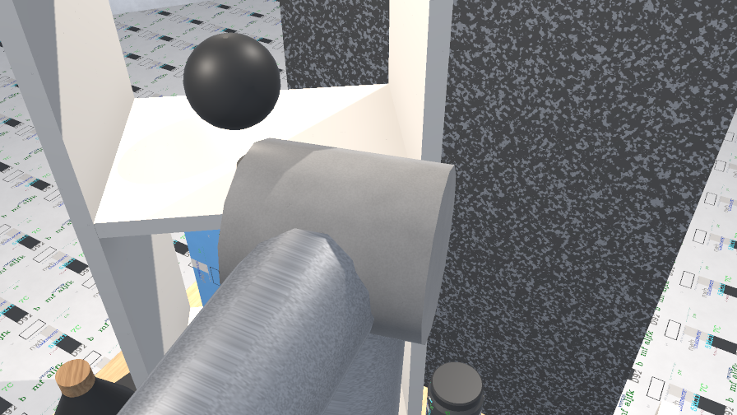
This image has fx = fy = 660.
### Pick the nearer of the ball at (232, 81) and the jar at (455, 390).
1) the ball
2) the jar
1

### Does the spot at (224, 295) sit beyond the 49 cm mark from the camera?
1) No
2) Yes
1

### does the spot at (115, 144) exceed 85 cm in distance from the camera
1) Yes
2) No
2

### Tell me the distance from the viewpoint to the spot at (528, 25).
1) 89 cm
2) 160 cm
1

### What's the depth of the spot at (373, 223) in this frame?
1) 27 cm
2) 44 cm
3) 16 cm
1

